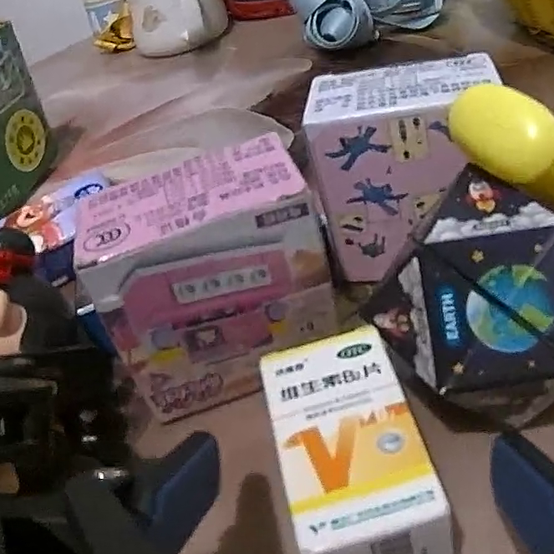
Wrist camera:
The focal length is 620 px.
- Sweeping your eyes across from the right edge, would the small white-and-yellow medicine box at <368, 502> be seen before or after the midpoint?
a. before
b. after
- a
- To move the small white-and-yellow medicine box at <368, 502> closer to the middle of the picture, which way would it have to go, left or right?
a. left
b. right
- a
